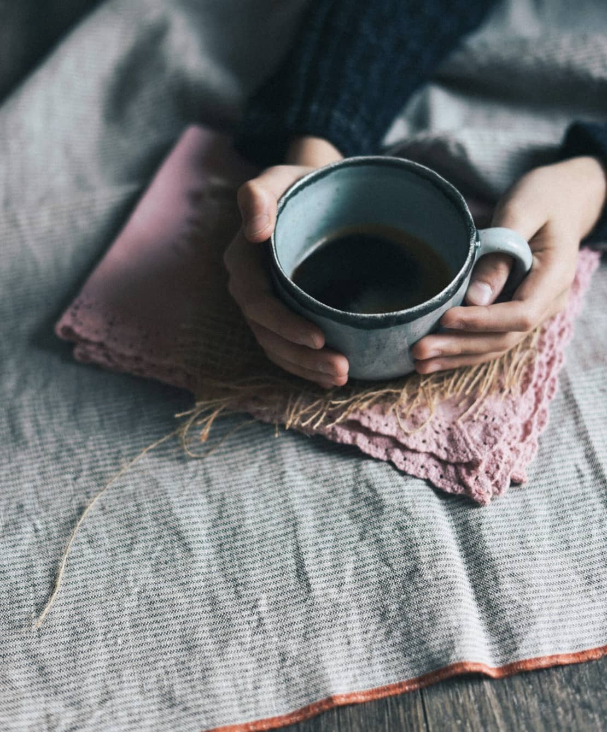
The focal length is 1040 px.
Prompt: Report the depth value at pixel <188, 581>.
Response: 48.6 cm from the camera.

Prompt: Depth of the blue-grey mug @ <402, 213> from the viewer?
Response: Looks like 50.4 cm.

Prompt: What's the depth of pixel <118, 597> in this frame?
Response: 48.4 cm or so.

Prompt: Find the distance between pixel <188, 581> and the blue-grey mug @ <402, 213>.
Response: They're about 20.3 cm apart.

